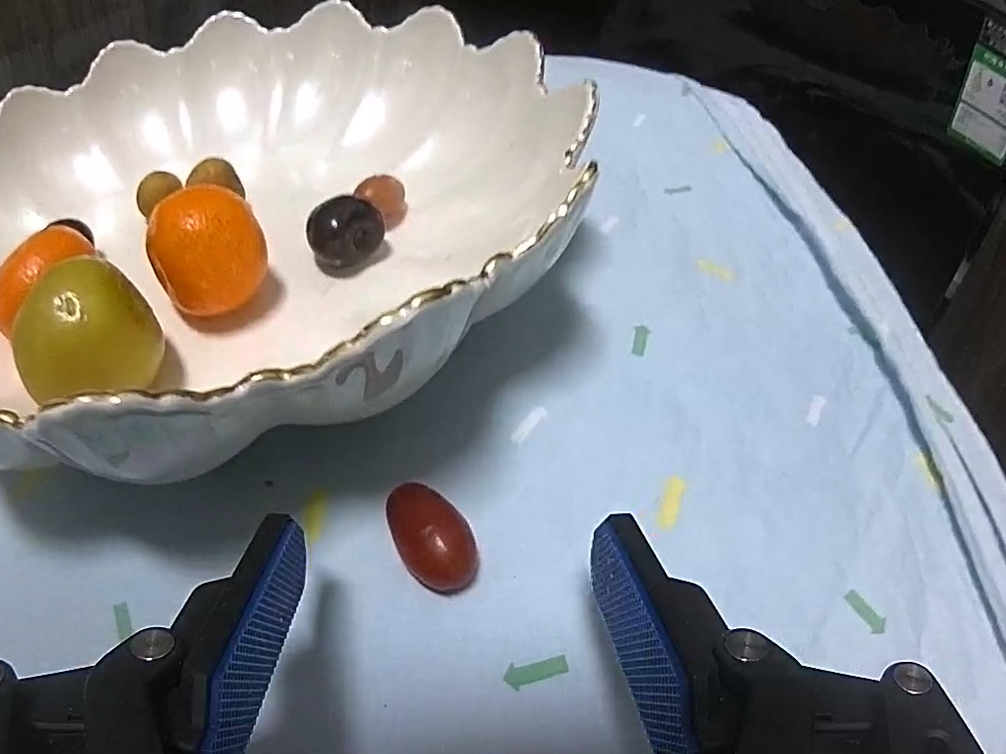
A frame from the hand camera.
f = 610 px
Question: For a robot that picked up the green round fruit at x=89, y=333, which way would it carry it to reach the white scalloped bowl at x=331, y=100, left or right in the frame?
Answer: right

Question: Does the reddish-brown oval fruit at x=436, y=547 need to move down or up in the image so that it reaches the green round fruit at x=89, y=333?
Answer: up

Question: Does the reddish-brown oval fruit at x=436, y=547 come in wider than 0.8 cm?
Answer: yes

Question: As seen in the frame, should the white scalloped bowl at x=331, y=100 be carried up or down to reach the reddish-brown oval fruit at x=436, y=547?
Answer: down

Question: Going by the photo, to move the green round fruit at x=89, y=333 to where the reddish-brown oval fruit at x=436, y=547 is, would you go right or left?
Answer: right

Question: Imagine the robot picked up the white scalloped bowl at x=331, y=100 and placed it at the green round fruit at x=89, y=333. Would it have moved the object closer to the camera or farther from the camera?
Answer: closer

Question: What depth direction, closer to the camera or farther from it, takes the white scalloped bowl at x=331, y=100 to the reddish-brown oval fruit at x=436, y=547?
Answer: closer

